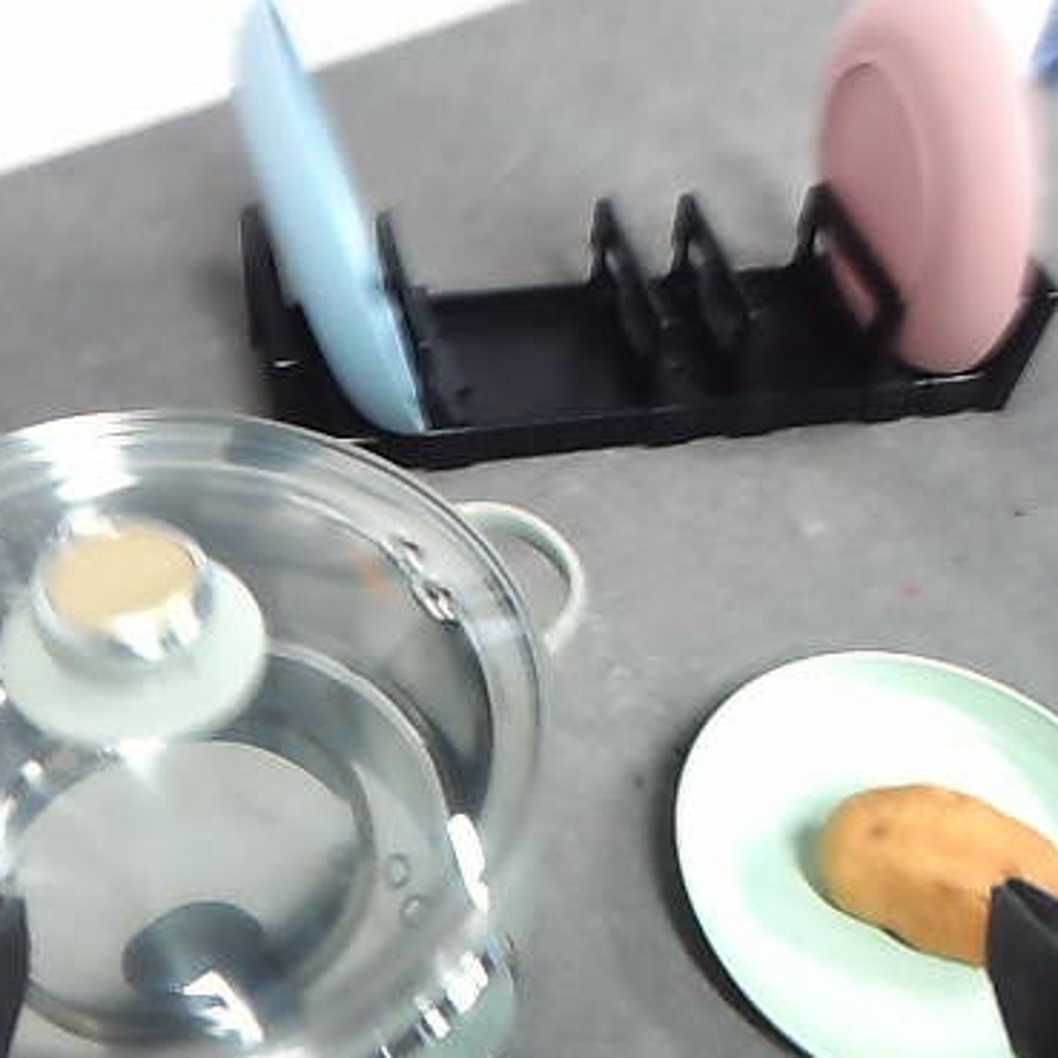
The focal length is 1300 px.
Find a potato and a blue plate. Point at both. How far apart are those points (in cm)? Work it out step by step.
Potato: at (918, 855), depth ≈ 48.5 cm
Blue plate: at (319, 222), depth ≈ 50.9 cm
Offset in the image plane ≈ 33.2 cm
Depth offset = 50.9 - 48.5 = 2.4 cm
Total distance = √(offset in the image plane² + depth offset²) = √(33.2² + 2.4²) = 33.3 cm
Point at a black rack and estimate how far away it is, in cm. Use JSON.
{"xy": [612, 359], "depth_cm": 72.0}
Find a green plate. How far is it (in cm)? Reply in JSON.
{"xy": [898, 1019], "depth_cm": 49.5}
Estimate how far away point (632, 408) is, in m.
0.676
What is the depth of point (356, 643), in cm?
49.9
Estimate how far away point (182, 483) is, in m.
0.457
